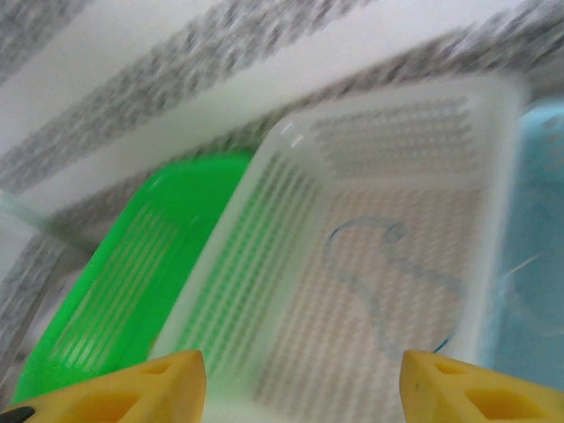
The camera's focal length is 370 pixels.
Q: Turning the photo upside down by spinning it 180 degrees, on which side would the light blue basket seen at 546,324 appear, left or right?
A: left
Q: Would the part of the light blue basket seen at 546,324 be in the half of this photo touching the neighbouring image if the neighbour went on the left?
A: no
